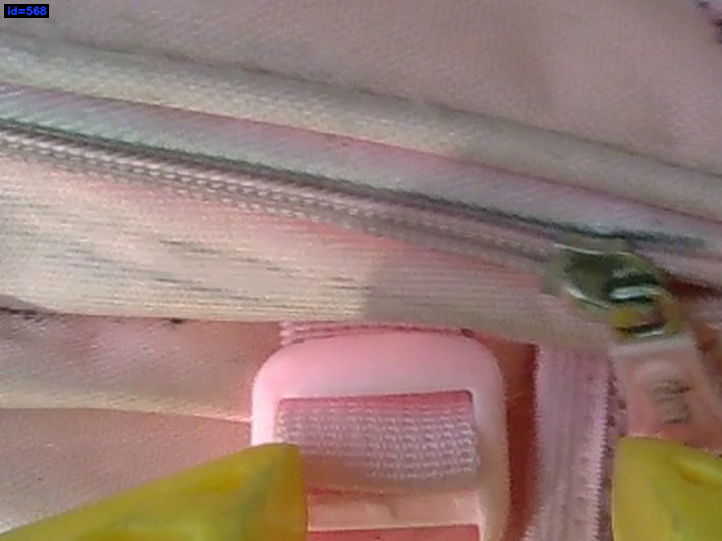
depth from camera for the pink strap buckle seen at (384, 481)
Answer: 9.1 centimeters.
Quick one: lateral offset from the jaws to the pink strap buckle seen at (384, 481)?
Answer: Left: 0.9 centimeters.
